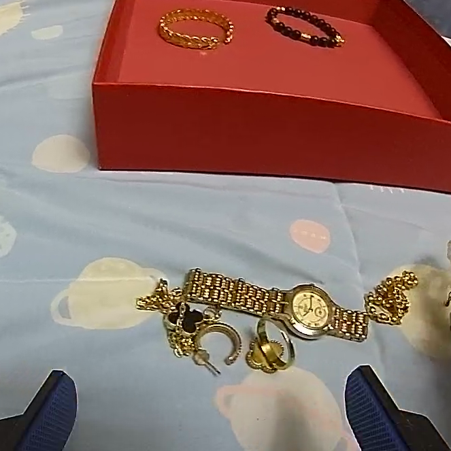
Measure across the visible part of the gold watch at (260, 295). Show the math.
Real span ≈ 7.7 cm
Edges: (188, 272), (367, 330)
Span in the image = √((367 - 188)² + (330 - 272)²) = 188 px
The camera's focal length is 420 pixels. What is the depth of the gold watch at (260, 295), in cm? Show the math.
Depth = focal length · real span / span in the image = 420 · 7.7 / 188 = 17.2 cm
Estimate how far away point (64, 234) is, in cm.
16.9
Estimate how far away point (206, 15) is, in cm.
29.6
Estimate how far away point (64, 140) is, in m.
0.201
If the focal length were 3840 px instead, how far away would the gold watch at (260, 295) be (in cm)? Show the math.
Depth = focal length · real span / span in the image = 3840 · 7.7 / 188 = 157.3 cm
